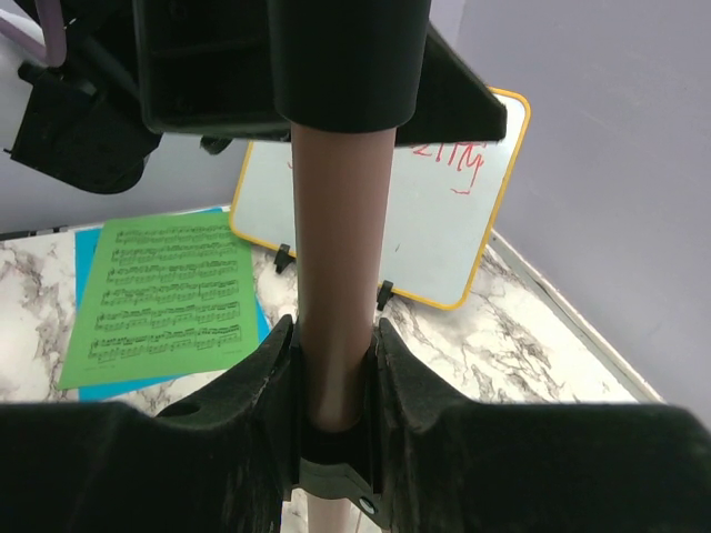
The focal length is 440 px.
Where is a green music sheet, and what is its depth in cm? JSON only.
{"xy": [167, 310], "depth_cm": 53.6}
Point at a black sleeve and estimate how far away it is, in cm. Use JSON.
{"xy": [347, 58], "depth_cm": 6.6}
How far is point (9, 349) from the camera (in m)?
0.47
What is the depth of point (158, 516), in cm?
4.3
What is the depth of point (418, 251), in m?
0.56
